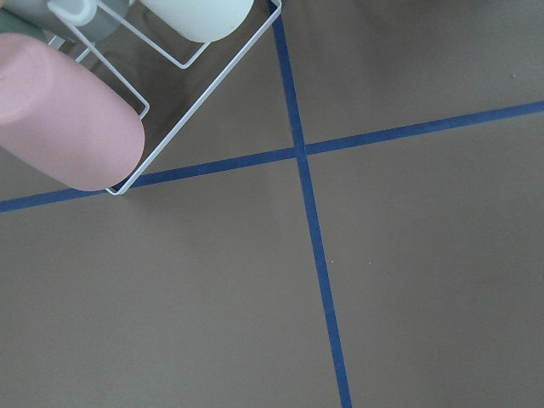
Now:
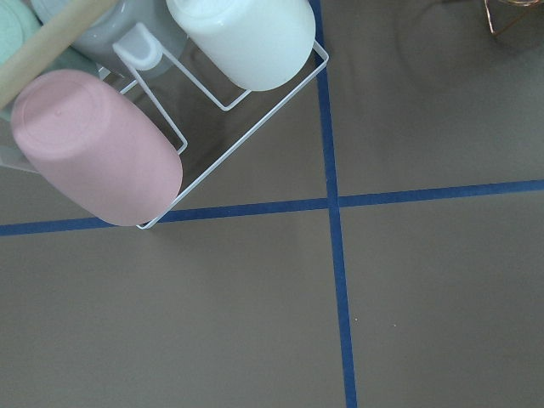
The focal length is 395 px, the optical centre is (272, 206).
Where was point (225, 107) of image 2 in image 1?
[183, 65]
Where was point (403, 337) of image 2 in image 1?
[379, 274]
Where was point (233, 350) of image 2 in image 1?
[218, 302]
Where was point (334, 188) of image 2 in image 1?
[300, 136]
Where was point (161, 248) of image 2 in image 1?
[136, 212]
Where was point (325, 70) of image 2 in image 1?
[280, 17]
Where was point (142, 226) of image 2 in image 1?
[114, 192]
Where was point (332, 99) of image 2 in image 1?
[290, 46]
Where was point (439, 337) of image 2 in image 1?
[414, 270]
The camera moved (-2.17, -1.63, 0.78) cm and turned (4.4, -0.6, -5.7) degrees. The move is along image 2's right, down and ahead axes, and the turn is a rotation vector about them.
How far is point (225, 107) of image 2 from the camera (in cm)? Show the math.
Same point in image 1: (183, 65)
Lens distortion: small
Without the rotation = (183, 65) rotated by (-4.4, 0.6, 5.7) degrees = (202, 91)
Shift in x = 202 − 225 = -23 px
Pixels from centre = 202 − 272 = -70 px
Depth = (focal length × move right − pixels from centre × move ahead) / shift = (395 × (-2.17) − (-70) × 0.78) / (-23) = (-857.15 − (-54.6)) / (-23) = -802.55 / (-23) = 34.9 cm
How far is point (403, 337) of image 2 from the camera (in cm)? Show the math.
Same point in image 1: (379, 274)
Lens distortion: small
Without the rotation = (379, 274) rotated by (-4.4, 0.6, 5.7) degrees = (376, 317)
Shift in x = 376 − 403 = -27 px
Pixels from centre = 376 − 272 = 104 px
Depth = (focal length × move right − pixels from centre × move ahead) / shift = (395 × (-2.17) − 104 × 0.78) / (-27) = (-857.15 − 81.12) / (-27) = -938.27 / (-27) = 34.8 cm
